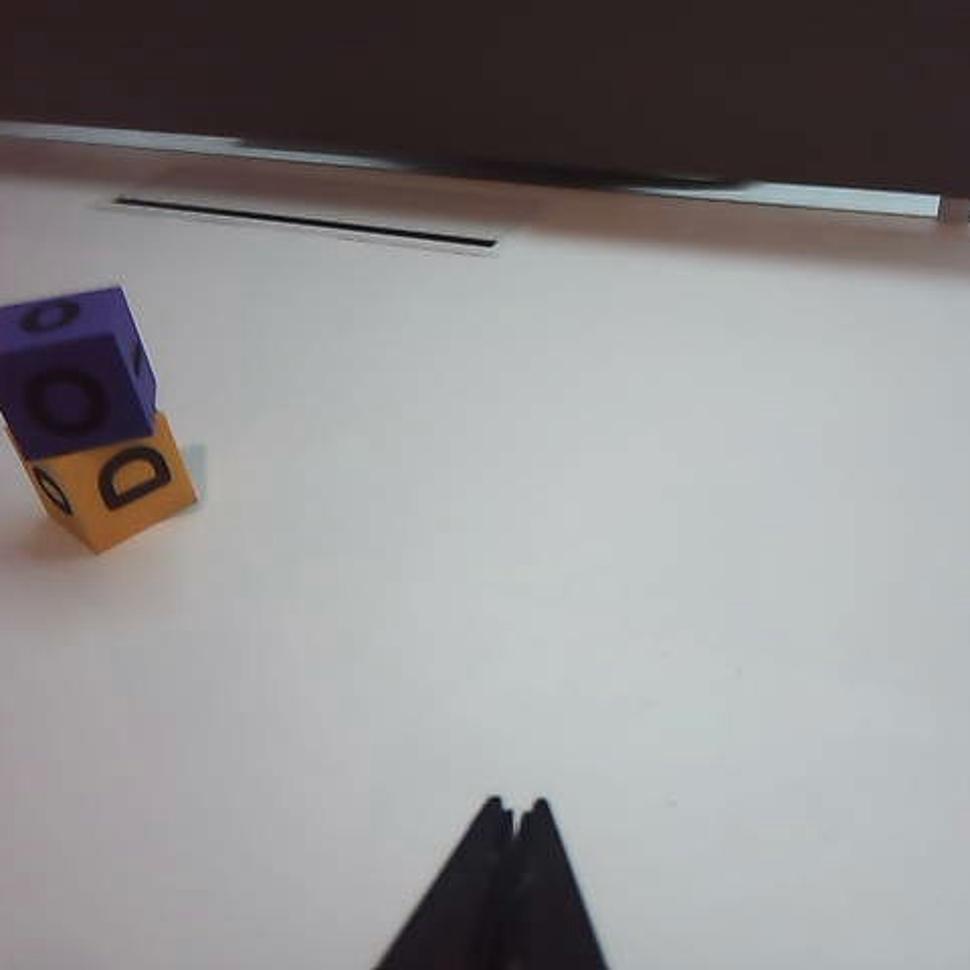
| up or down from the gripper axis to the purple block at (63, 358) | down |
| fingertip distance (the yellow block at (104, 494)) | 38 cm |
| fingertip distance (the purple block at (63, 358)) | 35 cm |
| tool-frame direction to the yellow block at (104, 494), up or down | down |
